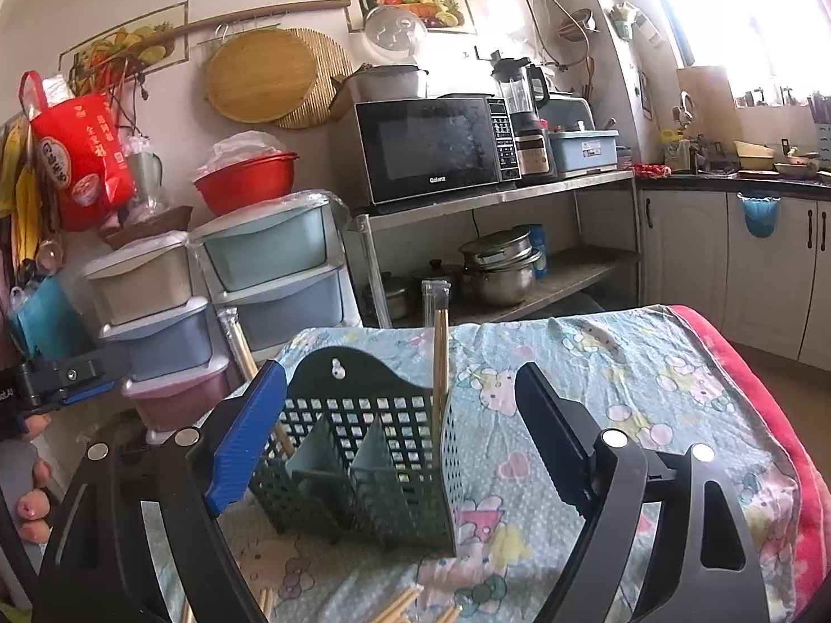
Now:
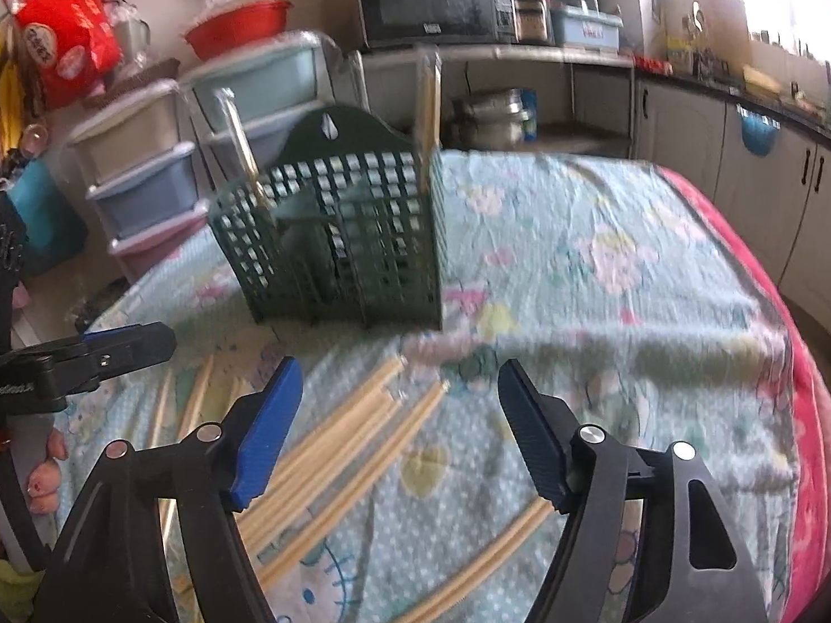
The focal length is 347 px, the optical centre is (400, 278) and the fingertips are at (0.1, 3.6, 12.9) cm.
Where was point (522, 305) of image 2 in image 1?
[534, 525]
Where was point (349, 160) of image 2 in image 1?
[360, 402]
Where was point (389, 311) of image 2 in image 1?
[406, 541]
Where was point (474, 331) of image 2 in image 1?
[485, 561]
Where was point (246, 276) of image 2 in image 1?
[269, 504]
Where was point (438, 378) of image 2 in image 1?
[452, 604]
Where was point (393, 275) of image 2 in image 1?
[408, 519]
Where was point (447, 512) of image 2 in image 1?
out of view
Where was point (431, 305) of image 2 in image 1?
[445, 538]
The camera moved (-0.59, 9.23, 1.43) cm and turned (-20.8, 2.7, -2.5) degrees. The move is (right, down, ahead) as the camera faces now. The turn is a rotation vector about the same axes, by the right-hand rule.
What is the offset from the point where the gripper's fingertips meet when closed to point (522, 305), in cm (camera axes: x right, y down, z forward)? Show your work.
Match in image 1: (534, 525)
Lens distortion: too large to triangulate
Depth by eye ~ 25.8 cm
Right of the camera ~ 9.6 cm
Down from the camera ~ 2.2 cm
From the fingertips = (right, down, depth) - fingertips = (9.6, 2.2, 25.8) - (0.1, 3.6, 12.9) = (9.5, -1.4, 12.9) cm
Would closing now pinch that exact spot? no
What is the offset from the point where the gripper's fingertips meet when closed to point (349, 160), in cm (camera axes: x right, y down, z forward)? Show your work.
Match in image 1: (360, 402)
Lens distortion: too large to triangulate
Depth by eye ~ 26.7 cm
Right of the camera ~ -4.1 cm
Down from the camera ~ -9.5 cm
From the fingertips = (right, down, depth) - fingertips = (-4.1, -9.5, 26.7) - (0.1, 3.6, 12.9) = (-4.2, -13.1, 13.8) cm
Would closing now pinch that exact spot? no
